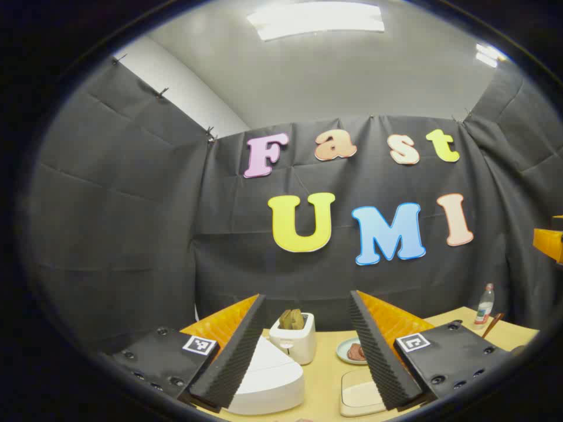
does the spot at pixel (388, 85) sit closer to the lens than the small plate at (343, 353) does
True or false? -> False.
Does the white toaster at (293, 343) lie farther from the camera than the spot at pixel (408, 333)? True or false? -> True.
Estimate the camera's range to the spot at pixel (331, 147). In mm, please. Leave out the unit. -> 1028
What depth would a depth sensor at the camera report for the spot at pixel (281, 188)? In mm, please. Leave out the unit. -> 1059
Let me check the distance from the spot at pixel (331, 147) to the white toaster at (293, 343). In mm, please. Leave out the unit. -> 1103
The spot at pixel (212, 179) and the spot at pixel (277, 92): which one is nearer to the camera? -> spot at pixel (212, 179)
